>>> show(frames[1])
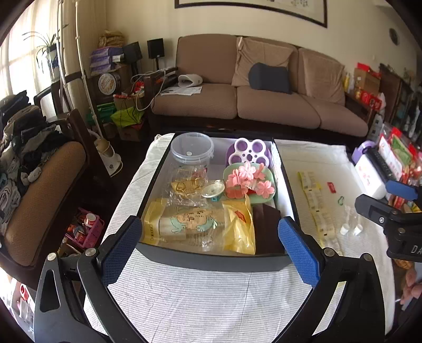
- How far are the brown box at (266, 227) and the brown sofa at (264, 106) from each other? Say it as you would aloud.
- Ninety-three centimetres.
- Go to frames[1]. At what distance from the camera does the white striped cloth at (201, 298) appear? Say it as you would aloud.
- Twenty-four centimetres.
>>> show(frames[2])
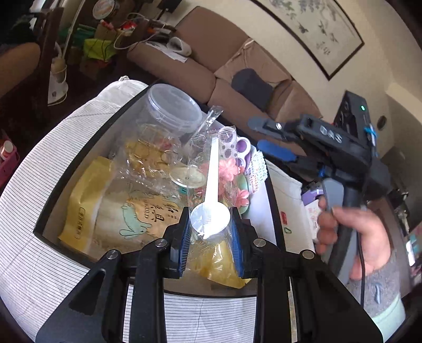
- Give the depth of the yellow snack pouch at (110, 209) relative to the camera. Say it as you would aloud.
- Eleven centimetres.
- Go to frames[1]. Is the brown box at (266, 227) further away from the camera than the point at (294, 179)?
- No.
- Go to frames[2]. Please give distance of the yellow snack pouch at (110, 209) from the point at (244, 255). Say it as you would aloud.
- Eleven centimetres.
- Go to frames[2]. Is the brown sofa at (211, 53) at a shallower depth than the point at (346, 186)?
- No.
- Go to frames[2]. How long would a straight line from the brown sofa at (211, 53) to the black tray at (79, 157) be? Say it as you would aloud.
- One hundred forty centimetres.
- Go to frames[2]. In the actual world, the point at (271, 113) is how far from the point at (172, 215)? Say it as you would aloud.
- One hundred sixty-three centimetres.
